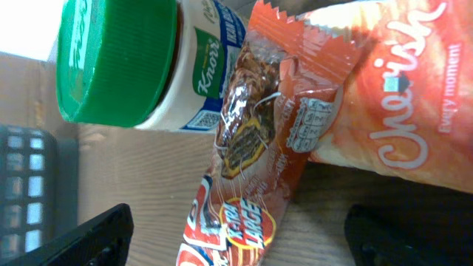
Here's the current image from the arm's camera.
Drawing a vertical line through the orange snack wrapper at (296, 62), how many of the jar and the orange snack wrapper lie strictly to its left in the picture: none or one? one
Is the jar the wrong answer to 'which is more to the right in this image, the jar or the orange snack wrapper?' yes
